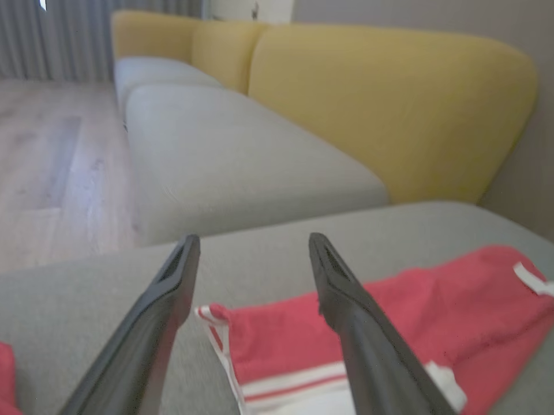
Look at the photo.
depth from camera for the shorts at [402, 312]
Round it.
The depth is 0.26m.
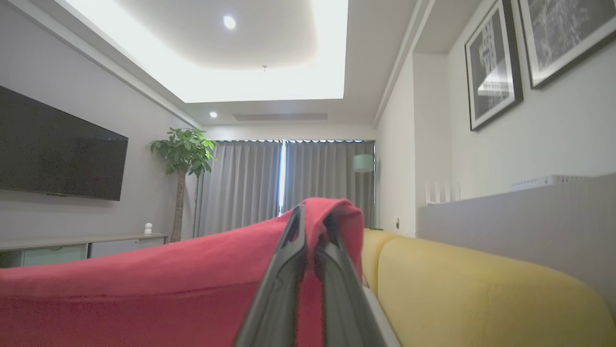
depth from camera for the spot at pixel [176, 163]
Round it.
The depth is 3.09m.
